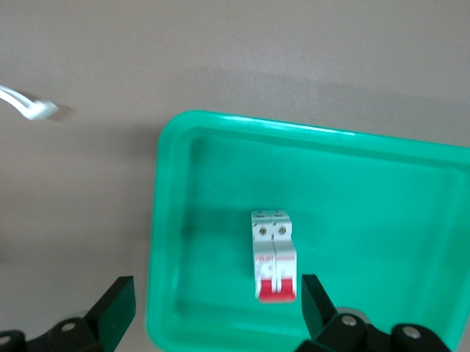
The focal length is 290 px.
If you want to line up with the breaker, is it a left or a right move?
right
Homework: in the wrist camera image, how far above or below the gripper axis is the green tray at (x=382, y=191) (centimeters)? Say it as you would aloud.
up by three centimetres
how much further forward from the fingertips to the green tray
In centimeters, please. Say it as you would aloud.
thirteen centimetres
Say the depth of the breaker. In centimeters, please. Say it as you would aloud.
twenty-four centimetres
